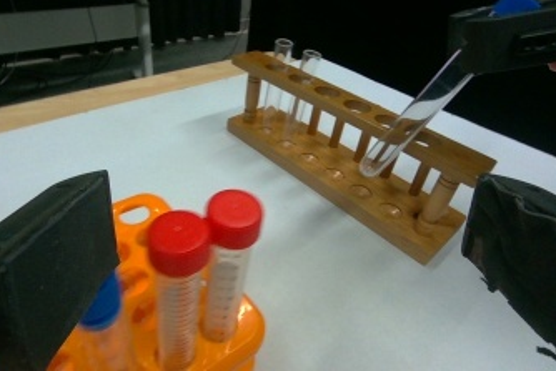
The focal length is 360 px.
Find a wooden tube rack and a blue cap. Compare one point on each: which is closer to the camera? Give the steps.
Wooden tube rack: at (410, 215), depth ≈ 29.8 cm
Blue cap: at (104, 310), depth ≈ 9.9 cm
Depths: 9.9 < 29.8
Answer: blue cap
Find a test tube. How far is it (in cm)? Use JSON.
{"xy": [233, 208], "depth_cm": 12.7}
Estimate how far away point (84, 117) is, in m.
0.396
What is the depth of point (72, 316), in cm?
7.0
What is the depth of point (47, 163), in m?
0.326
